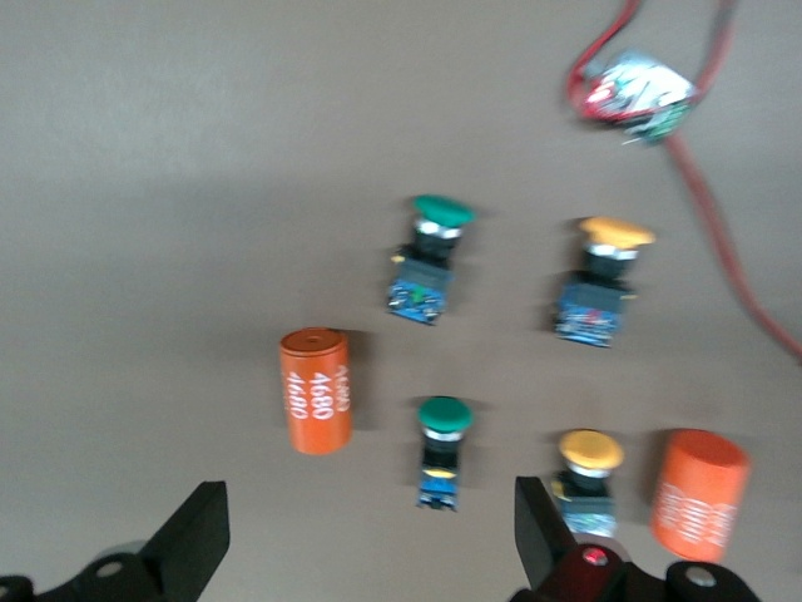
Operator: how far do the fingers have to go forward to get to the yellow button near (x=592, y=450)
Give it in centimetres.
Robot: 17.6 centimetres.
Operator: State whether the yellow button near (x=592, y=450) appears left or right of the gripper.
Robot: Right.
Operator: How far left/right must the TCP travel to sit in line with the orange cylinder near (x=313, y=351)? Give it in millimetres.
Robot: 50 millimetres left.
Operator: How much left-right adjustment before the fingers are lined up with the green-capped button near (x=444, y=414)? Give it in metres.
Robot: 0.038 metres right.
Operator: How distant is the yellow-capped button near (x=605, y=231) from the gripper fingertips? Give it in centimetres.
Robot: 21.3 centimetres.
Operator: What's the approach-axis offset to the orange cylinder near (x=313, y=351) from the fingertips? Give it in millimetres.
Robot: 160 millimetres.
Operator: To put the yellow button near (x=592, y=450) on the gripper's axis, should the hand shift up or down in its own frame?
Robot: Down.
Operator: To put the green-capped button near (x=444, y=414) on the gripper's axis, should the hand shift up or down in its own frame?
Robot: Down.
